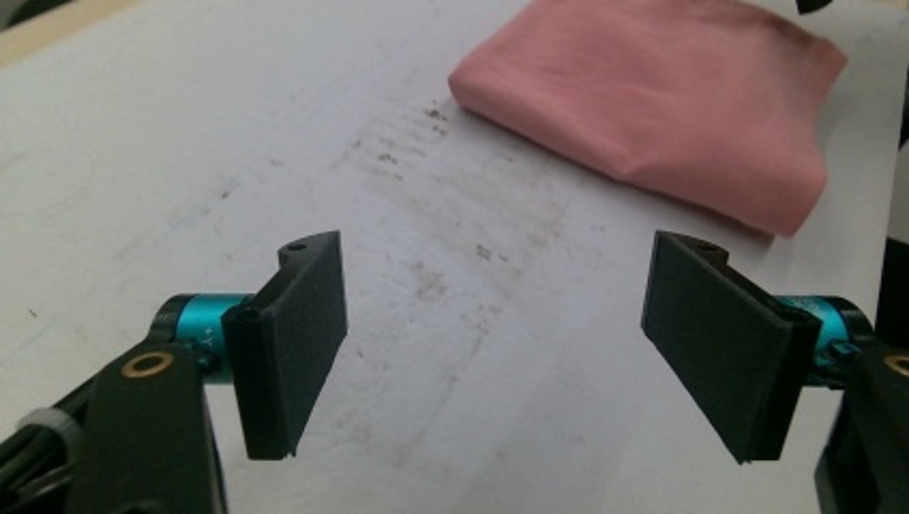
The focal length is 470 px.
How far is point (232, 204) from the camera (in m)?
0.239
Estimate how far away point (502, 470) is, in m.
0.168
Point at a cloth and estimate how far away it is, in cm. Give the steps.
Location: (654, 101)
Endpoints: (505, 26), (815, 139)
Size in the image = sqrt((815 - 505)**2 + (139 - 26)**2) = 330 px
Actual size ~ 17.7 cm
Depth = focal length * actual size / size in the image = 470 * 17.7 / 330 = 25.2 cm
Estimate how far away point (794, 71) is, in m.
0.257
